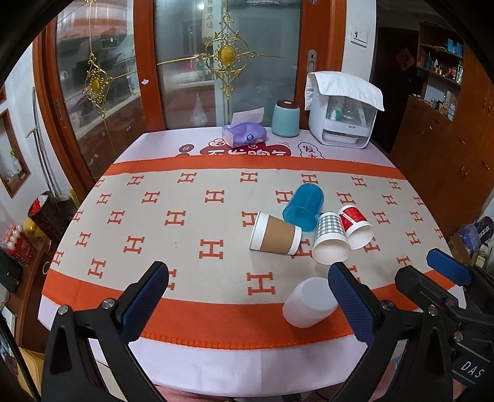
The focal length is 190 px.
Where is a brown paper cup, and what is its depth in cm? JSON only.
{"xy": [273, 235], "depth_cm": 31.1}
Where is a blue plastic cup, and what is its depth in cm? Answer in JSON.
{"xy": [302, 211], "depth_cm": 35.0}
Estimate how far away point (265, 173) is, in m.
0.520
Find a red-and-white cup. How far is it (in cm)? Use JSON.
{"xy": [352, 222], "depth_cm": 32.6}
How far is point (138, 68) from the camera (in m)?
0.537
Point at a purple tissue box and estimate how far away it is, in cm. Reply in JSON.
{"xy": [242, 134], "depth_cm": 60.4}
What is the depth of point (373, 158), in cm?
63.3
